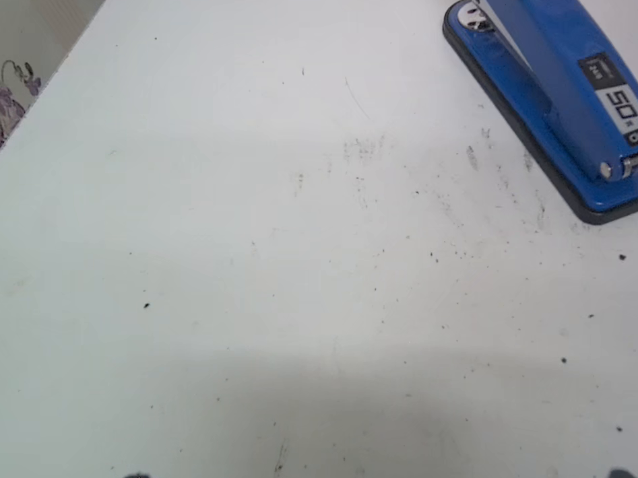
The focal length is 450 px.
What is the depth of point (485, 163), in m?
0.209
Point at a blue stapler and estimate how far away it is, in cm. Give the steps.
Location: (540, 56)
Endpoints: (493, 101), (600, 30)
Size in the image = √((600 − 493)² + (101 − 30)²) = 128 px
True size ≈ 5.4 cm
Depth = focal length × true size / size in the image = 450 × 5.4 / 128 = 19.0 cm
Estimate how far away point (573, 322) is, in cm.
16.6
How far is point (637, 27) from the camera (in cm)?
25.2
